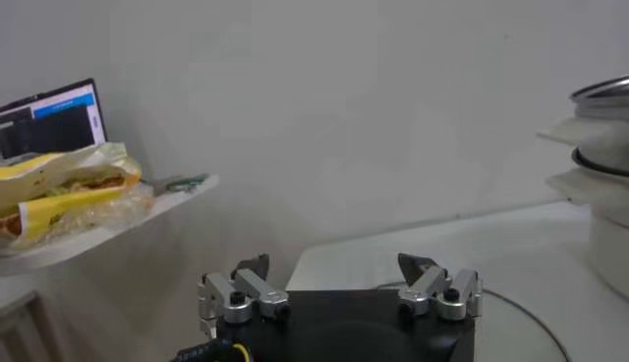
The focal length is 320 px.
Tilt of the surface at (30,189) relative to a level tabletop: 52 deg
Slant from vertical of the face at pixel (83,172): 39 deg
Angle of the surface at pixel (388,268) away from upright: 90 deg
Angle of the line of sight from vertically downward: 79 deg
